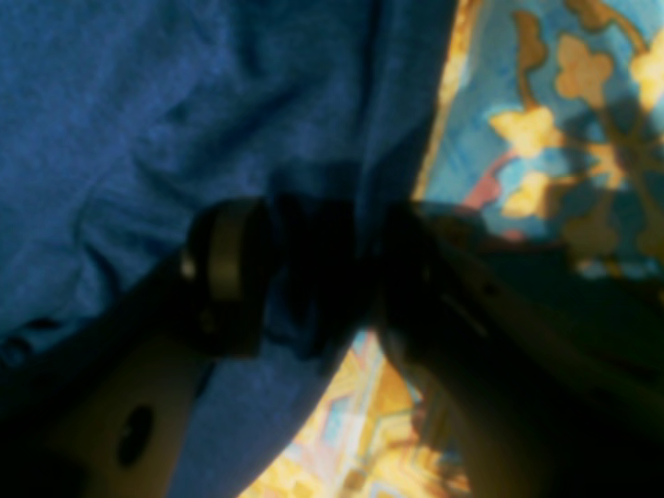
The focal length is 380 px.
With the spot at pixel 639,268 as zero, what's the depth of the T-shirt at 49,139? 3.4 centimeters
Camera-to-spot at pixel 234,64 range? 10.9 centimeters
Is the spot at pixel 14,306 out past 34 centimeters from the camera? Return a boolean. False
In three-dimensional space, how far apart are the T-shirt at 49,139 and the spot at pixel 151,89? 5.0 centimeters
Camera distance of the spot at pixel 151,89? 12.1 centimeters
